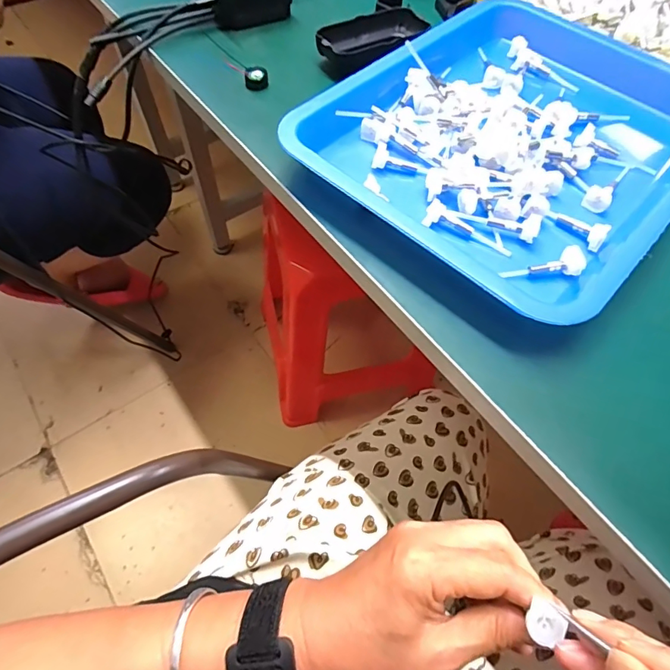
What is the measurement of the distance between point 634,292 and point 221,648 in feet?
1.109

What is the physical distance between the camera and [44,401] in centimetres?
107.4

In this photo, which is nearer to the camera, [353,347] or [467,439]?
[467,439]

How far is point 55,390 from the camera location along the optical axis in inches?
43.50

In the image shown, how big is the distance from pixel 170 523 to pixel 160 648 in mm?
763

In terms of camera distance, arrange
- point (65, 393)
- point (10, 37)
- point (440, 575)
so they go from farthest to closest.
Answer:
point (10, 37)
point (65, 393)
point (440, 575)

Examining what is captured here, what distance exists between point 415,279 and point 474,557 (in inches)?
6.84

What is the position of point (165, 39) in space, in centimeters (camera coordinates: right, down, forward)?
(-17.0, -29.6, 45.4)

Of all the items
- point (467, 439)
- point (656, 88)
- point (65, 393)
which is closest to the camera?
point (656, 88)

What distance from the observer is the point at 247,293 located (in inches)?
47.97

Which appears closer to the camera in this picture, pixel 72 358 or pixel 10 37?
pixel 72 358

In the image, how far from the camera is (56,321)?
3.894 ft

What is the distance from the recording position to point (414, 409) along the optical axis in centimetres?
55.3

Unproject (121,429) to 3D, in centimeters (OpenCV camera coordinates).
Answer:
(-49.2, 21.7, 104.4)

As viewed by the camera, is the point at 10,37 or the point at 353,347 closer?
the point at 353,347

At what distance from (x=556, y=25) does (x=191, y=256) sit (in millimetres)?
1076

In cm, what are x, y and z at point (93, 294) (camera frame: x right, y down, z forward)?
(-57.6, -9.7, 107.9)

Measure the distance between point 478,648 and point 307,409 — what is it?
2.471 ft

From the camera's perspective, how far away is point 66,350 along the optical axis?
3.883 ft

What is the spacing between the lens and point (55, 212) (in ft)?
2.294

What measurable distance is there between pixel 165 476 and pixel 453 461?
11.88 inches

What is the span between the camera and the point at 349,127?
37.9 centimetres

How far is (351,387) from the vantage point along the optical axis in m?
0.945
